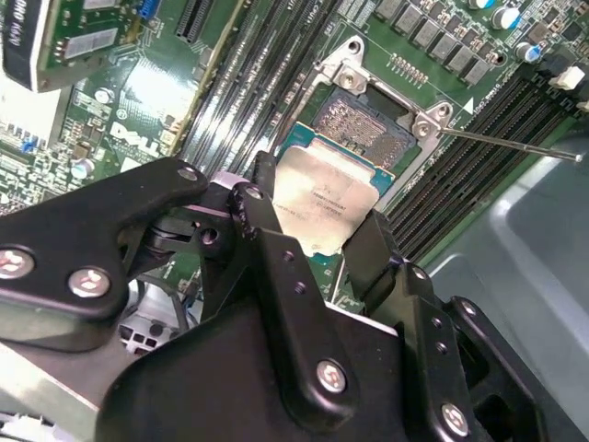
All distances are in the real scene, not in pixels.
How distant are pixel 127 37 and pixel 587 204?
0.721 ft

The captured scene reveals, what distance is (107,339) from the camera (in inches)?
2.42

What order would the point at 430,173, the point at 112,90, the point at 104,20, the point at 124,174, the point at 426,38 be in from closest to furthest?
1. the point at 124,174
2. the point at 104,20
3. the point at 426,38
4. the point at 112,90
5. the point at 430,173

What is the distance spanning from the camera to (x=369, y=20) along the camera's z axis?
162mm

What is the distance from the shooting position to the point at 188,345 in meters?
0.063

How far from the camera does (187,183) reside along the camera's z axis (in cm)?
10.0

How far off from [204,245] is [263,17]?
0.368ft

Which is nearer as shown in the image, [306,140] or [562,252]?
[306,140]

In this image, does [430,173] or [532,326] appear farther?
[430,173]

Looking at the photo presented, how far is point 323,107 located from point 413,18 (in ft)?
0.178

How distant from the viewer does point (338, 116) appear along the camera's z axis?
0.601 ft

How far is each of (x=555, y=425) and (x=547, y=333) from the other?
0.291 feet

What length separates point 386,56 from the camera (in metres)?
0.170

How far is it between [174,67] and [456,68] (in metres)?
0.133

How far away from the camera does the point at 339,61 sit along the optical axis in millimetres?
171

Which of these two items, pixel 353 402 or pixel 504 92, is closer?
pixel 353 402

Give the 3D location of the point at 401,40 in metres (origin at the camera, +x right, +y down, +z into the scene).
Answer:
(0.050, -0.082, 0.166)

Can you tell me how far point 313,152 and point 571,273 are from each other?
0.126 meters

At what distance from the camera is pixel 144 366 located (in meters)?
0.057

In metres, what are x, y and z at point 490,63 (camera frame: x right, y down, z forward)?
(0.094, -0.074, 0.171)

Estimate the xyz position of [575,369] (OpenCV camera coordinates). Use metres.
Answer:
(0.109, 0.058, 0.139)

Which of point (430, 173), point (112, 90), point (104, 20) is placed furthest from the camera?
point (430, 173)

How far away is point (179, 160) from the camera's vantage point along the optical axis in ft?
0.353
